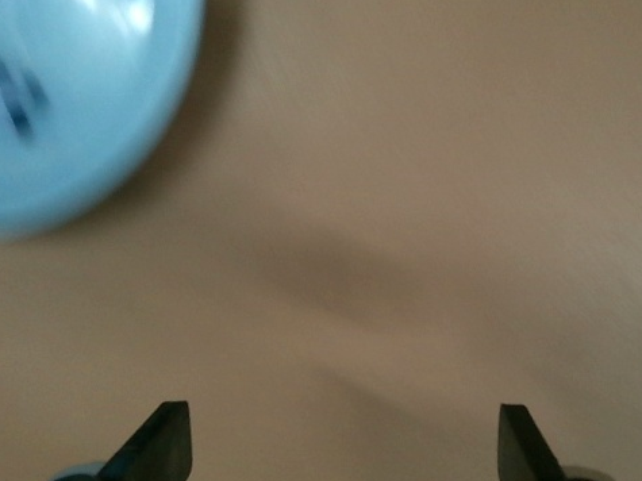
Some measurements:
Operator: Give the horizontal offset in the image from the fingertips to the blue plate located at x=70, y=30. Use metres.
Robot: 0.114 left
Operator: Is the blue plate located at x=70, y=30 beyond where the jaws end up after a 0.031m advance along their pointing direction?
Robot: Yes.
